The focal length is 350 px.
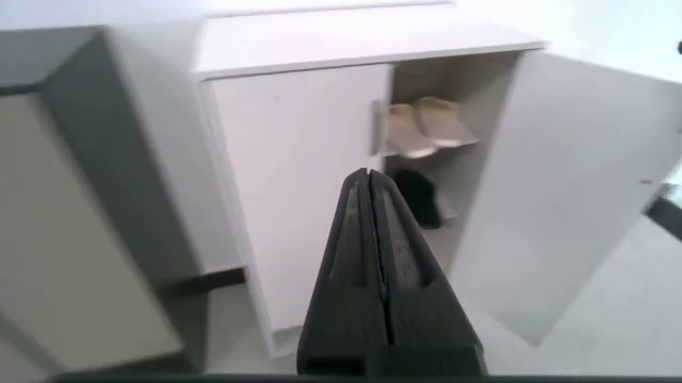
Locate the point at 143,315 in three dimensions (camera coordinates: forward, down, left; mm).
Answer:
(652, 221, 361)

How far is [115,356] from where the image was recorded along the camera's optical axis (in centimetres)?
72.0

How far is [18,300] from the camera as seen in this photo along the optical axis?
0.557m

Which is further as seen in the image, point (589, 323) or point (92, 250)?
point (589, 323)

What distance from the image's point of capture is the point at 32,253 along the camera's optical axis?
50.3 centimetres

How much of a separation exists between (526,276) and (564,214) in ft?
0.556

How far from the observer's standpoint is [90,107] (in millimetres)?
492

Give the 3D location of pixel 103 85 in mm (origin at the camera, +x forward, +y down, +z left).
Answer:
(547, -174, 364)

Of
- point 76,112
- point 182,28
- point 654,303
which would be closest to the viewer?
point 76,112

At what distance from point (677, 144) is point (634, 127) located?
4.7cm

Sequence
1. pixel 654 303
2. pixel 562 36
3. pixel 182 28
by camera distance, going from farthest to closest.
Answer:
pixel 654 303 → pixel 562 36 → pixel 182 28

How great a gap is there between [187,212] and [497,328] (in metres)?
0.879

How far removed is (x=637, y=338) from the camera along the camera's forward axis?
978 mm

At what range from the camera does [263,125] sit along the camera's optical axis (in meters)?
0.455

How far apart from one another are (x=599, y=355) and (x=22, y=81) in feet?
4.287

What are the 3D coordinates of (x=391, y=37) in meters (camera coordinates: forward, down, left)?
(0.493, -0.224, -0.077)

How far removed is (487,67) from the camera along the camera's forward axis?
607mm

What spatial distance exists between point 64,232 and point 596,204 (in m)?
0.778

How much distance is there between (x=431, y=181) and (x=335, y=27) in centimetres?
46.8

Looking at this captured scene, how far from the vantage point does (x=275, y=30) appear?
524mm

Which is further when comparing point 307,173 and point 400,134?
point 400,134

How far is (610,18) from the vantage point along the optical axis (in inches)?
32.87

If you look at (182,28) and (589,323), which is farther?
(589,323)
